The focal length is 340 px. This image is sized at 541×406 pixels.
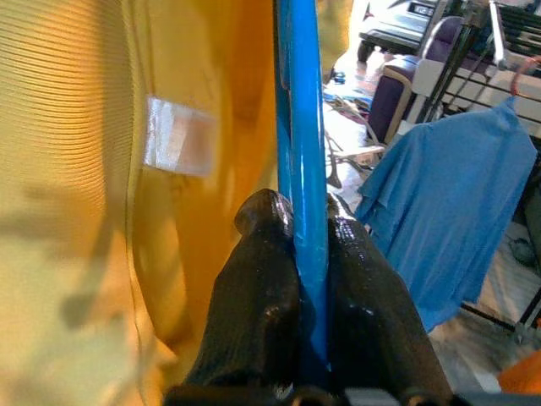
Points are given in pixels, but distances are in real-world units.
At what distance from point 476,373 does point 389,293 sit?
1.189 meters

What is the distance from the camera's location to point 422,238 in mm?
729

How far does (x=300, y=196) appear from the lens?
68 millimetres

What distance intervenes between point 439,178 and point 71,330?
2.198 ft

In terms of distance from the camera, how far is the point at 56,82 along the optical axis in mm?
104

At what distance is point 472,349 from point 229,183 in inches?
45.55

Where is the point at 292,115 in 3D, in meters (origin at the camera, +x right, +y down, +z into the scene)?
(0.005, -0.018, 0.075)

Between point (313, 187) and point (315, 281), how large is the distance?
0.018m

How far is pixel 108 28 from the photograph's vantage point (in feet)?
0.363

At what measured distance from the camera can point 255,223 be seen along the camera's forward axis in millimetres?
77

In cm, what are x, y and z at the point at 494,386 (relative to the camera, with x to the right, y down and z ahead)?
(63.5, 52.6, 96.2)

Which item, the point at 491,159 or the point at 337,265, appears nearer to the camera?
the point at 337,265

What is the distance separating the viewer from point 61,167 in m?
0.116

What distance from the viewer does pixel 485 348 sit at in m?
1.050

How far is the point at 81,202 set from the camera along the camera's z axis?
0.129 meters

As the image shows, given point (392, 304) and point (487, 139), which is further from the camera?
point (487, 139)

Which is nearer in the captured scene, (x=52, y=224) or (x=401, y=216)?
(x=52, y=224)
